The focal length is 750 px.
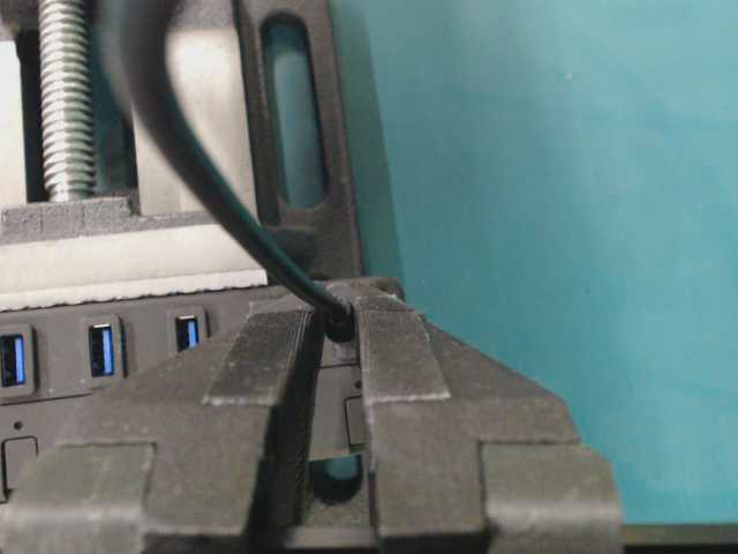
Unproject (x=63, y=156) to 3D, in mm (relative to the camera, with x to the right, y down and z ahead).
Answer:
(-82, -35, 204)

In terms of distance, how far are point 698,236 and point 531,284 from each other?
0.065 meters

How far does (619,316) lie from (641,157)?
59 millimetres

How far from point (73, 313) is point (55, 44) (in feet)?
0.261

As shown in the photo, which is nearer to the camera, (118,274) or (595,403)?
(118,274)

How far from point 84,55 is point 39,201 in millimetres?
44

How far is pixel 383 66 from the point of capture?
0.265 m

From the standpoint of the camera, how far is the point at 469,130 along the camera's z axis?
0.868 feet

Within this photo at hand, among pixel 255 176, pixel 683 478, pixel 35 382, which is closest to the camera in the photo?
pixel 35 382

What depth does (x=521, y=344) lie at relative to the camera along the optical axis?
9.99 inches

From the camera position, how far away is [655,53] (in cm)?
27.6

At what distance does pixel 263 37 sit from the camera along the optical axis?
0.848ft

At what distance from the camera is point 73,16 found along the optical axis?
0.213 metres

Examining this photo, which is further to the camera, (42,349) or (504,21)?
(504,21)

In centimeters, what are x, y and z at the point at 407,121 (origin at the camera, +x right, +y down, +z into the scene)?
(1.5, -5.8, 26.3)

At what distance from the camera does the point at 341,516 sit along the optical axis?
227mm

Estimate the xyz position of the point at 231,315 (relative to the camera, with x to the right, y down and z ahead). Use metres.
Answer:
(-0.034, 0.007, 0.190)

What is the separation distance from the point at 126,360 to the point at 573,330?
0.488ft

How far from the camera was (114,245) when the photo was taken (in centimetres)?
19.1

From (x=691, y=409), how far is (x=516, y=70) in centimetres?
13.3

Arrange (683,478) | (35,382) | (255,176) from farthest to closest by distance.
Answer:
(683,478), (255,176), (35,382)

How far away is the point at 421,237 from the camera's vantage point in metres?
0.256

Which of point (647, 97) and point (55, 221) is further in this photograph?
point (647, 97)
